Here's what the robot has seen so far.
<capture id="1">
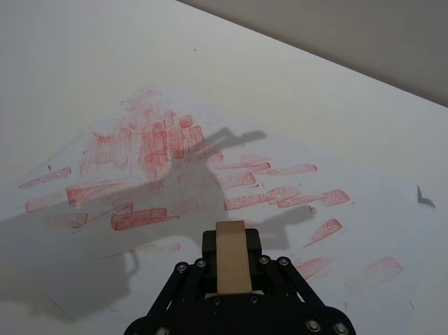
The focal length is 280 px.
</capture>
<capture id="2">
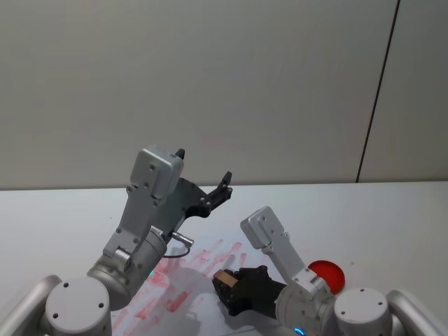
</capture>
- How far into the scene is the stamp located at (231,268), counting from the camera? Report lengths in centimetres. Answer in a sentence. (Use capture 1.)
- Measured from the camera, the stamp located at (231,268) is 13.7 cm away.
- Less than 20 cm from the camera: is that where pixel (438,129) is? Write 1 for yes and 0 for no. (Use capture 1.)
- 0
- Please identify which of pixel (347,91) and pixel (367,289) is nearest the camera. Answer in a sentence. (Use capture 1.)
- Between pixel (347,91) and pixel (367,289), the one closer to the camera is pixel (367,289).
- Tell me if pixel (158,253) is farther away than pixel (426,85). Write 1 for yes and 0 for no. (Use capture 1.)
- 0
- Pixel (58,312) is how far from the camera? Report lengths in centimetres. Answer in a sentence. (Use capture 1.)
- The scene depth at pixel (58,312) is 17.1 cm.
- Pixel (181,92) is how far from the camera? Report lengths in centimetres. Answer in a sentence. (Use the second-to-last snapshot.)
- Pixel (181,92) appears at a camera distance of 30.4 cm.
